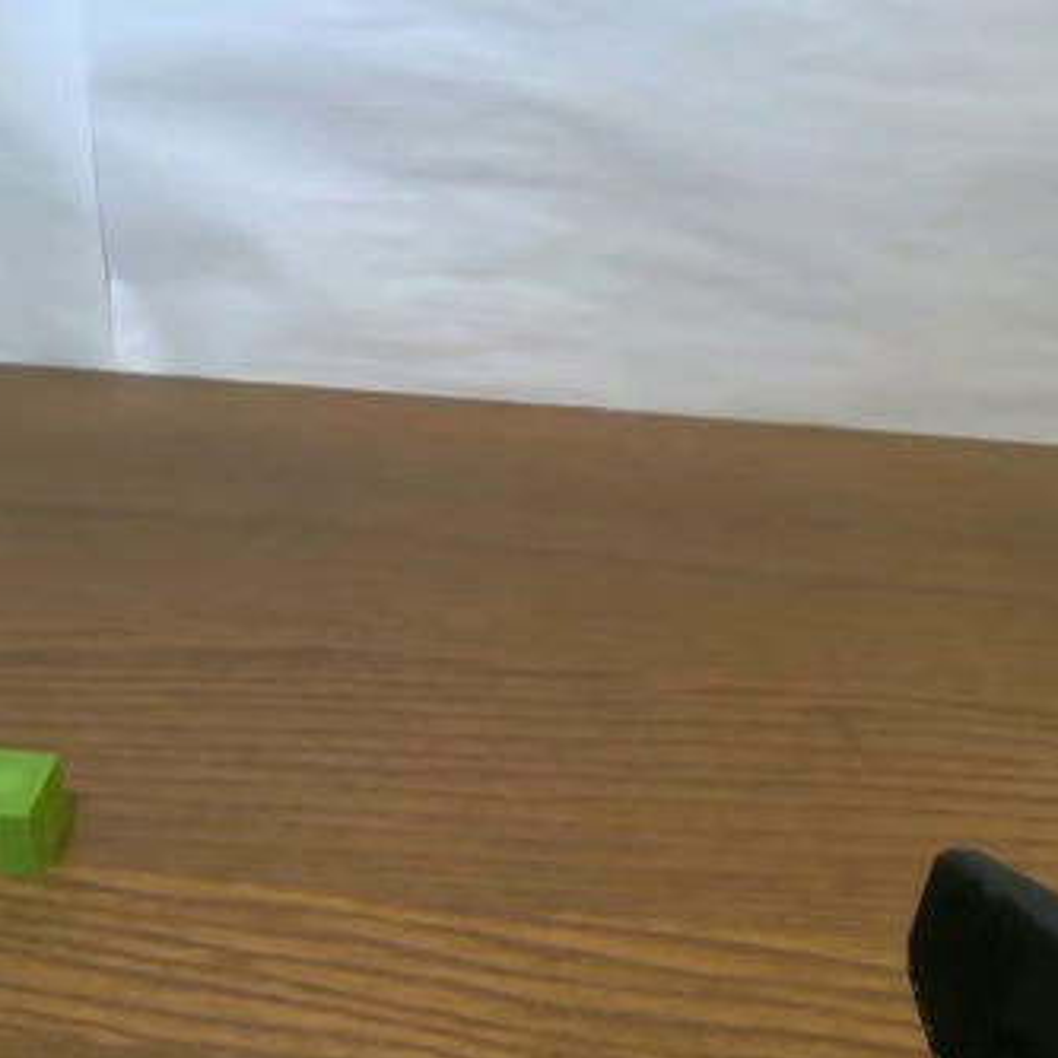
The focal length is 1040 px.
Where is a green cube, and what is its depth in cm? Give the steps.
Location: (4, 805)
Edges: (2, 871), (12, 751)
Apparent span = √((12 - 2)² + (871 - 751)²) = 120 px
Physical span ≈ 3.6 cm
Depth = focal length · physical span / apparent span = 1040 · 3.6 / 120 = 31.2 cm
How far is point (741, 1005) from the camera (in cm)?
28.8
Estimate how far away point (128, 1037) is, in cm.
27.1
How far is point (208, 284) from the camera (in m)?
0.62
